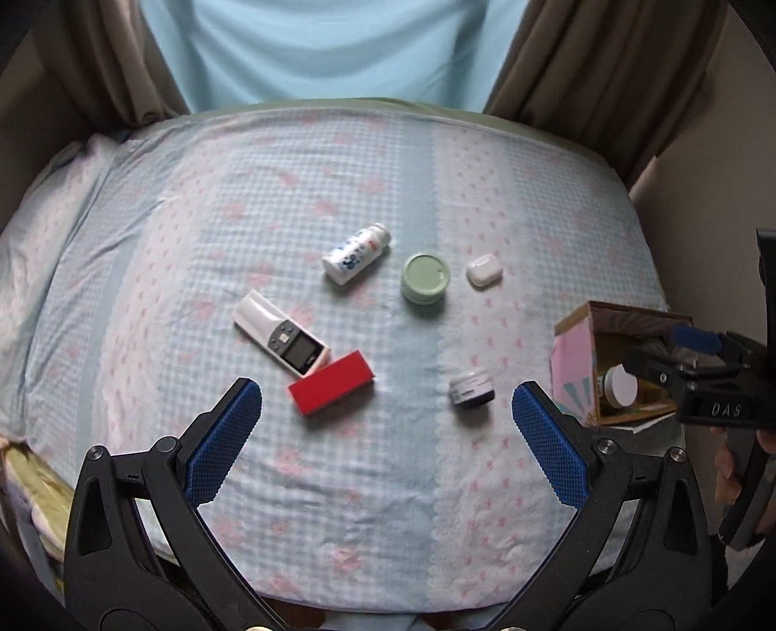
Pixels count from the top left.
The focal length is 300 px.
the white bottle located at (367, 244) span across: 4.7cm
estimated depth of the white remote located at (295, 347): 38.7cm
true distance the cardboard box located at (618, 329) to the white lid located at (621, 386): 11.7cm
the cardboard box camera distance: 41.0cm
